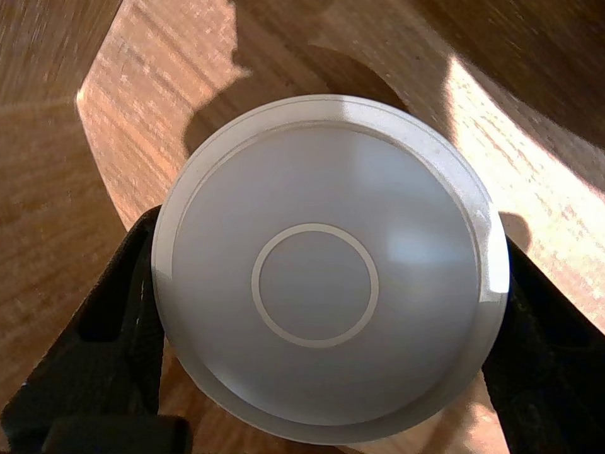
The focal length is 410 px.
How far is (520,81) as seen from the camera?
129 millimetres

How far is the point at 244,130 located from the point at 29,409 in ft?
0.197

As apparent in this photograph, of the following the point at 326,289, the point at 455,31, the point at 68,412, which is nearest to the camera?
the point at 68,412

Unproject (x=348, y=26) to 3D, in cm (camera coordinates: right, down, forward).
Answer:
(1.5, -6.5, 13.3)

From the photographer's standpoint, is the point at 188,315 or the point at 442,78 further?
the point at 442,78

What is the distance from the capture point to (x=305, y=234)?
0.079 meters

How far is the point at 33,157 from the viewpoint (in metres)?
0.144

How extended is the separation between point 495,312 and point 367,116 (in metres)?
0.044

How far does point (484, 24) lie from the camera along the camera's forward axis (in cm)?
12.6

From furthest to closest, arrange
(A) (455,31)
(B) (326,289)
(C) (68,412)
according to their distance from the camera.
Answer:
(A) (455,31), (B) (326,289), (C) (68,412)

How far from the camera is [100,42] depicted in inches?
6.05

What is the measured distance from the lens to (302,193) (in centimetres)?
7.8

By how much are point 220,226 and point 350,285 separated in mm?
28

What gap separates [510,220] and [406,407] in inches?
3.38

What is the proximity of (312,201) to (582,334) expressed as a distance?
0.052 meters

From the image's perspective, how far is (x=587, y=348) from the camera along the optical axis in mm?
72

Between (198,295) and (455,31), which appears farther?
(455,31)

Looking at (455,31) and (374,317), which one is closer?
(374,317)

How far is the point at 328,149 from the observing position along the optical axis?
78mm

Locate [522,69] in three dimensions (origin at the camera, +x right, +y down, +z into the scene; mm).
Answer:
(66, -48, 128)

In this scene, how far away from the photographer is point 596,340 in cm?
7.3

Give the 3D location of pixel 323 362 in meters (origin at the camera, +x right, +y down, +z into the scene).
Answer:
(0.004, 0.027, 0.080)
